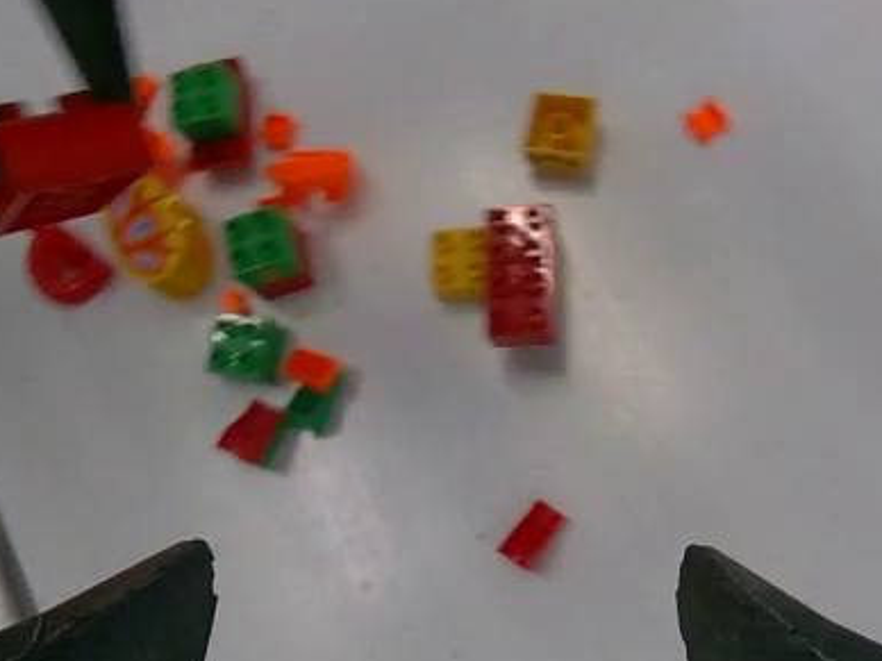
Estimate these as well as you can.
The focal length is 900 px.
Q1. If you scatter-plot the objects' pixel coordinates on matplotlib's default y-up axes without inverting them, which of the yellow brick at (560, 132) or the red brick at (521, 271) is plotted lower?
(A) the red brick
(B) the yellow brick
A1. B

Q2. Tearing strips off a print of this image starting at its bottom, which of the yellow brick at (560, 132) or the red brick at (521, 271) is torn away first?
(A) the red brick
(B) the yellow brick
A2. A

